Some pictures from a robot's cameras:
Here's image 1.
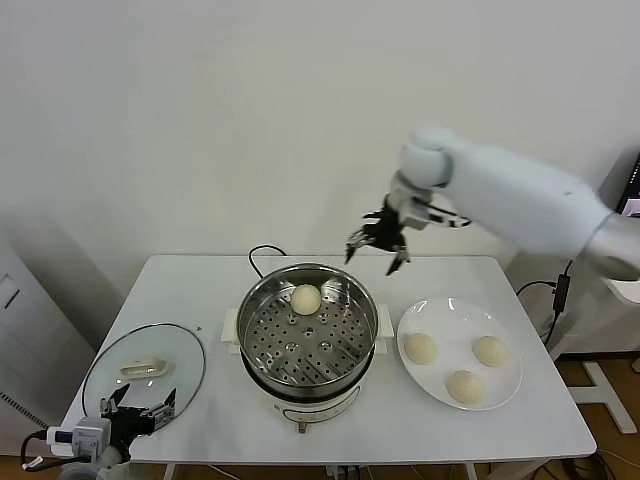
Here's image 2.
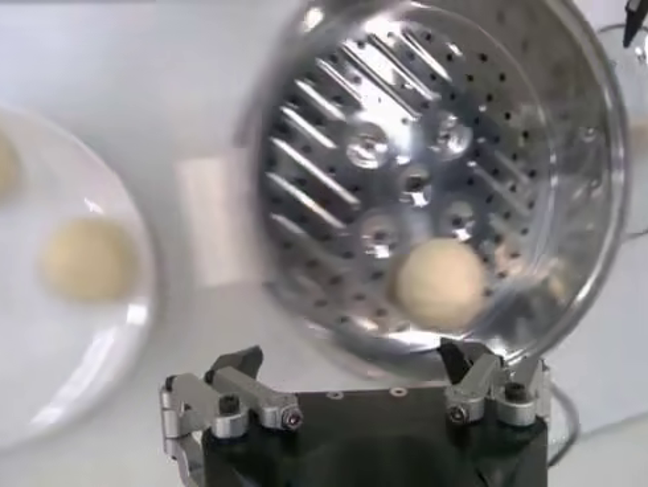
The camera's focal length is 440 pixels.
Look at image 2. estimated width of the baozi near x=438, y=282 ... 0.074 meters.
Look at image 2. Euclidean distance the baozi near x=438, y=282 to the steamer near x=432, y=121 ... 0.136 meters.
